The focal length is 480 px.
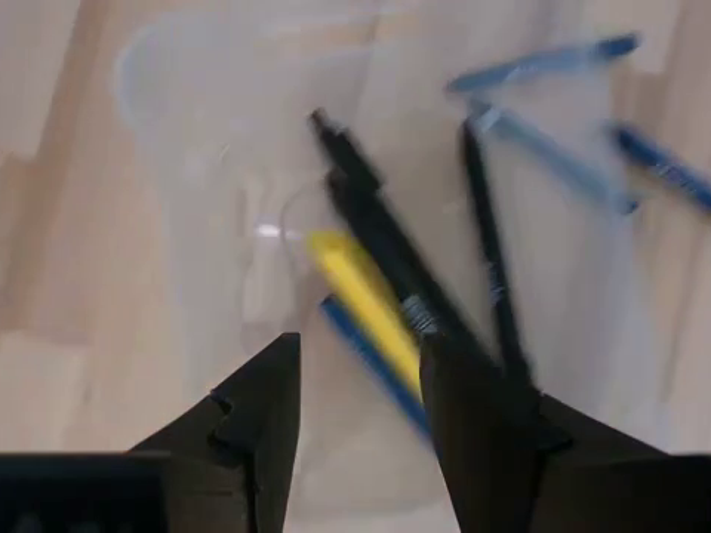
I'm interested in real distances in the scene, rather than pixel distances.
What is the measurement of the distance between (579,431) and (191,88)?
21.1 centimetres

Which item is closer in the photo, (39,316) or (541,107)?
(39,316)

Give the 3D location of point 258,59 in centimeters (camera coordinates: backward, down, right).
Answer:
(-21.9, -9.6, -4.5)

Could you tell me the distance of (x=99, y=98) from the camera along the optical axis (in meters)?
0.21

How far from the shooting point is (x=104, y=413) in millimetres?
203

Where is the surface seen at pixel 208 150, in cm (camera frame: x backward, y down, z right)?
(-21.5, -5.3, -6.7)

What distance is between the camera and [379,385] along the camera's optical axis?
212 millimetres

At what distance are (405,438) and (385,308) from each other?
0.06m

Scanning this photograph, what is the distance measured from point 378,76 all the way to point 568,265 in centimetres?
12.1

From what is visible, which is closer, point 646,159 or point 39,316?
point 39,316

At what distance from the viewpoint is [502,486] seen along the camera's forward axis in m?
0.07

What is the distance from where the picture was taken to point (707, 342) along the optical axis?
0.22m

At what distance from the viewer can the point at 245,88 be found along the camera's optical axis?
21.8 centimetres

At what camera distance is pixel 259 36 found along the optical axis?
0.22 meters

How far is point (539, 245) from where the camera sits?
0.726ft

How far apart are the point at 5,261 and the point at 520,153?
0.24 m

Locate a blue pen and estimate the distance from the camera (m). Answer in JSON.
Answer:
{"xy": [360, 348], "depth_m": 0.204}
